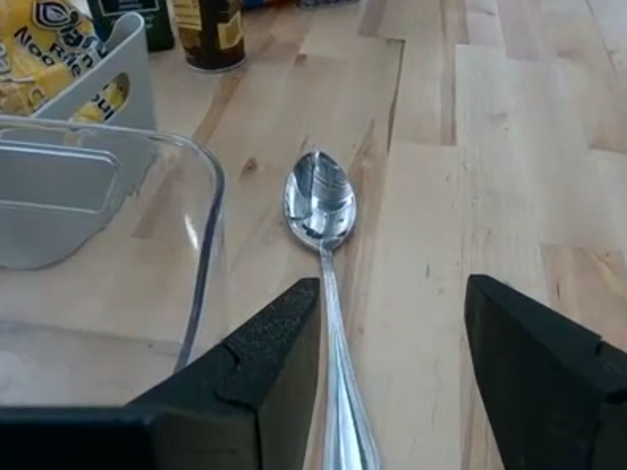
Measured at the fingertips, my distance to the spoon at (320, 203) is 6.5 inches.
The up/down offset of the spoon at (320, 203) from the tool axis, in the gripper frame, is 1.4 inches down.
